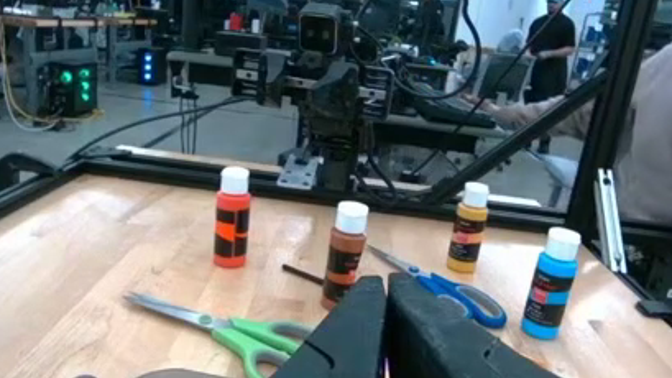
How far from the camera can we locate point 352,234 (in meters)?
0.467

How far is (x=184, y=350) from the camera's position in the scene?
39.9 centimetres

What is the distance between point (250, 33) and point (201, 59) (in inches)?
5.03

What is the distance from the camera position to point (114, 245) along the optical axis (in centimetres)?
55.3

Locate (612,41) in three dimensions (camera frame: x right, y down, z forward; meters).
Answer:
(0.364, -0.194, 0.704)

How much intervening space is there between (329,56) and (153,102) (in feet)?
15.786

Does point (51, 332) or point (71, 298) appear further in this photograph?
point (71, 298)

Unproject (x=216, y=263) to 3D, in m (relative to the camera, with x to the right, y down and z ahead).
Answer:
(-0.123, 0.077, 0.545)

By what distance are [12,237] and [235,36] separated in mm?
804

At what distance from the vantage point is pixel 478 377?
0.064m

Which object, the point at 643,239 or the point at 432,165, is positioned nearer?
the point at 643,239

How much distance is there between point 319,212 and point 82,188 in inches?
12.57

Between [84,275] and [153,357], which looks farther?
[84,275]

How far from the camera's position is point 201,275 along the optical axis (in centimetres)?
51.8

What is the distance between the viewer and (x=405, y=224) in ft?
2.421

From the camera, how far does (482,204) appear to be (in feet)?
1.915

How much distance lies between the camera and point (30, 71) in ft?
14.234

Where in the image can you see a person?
[666, 125]
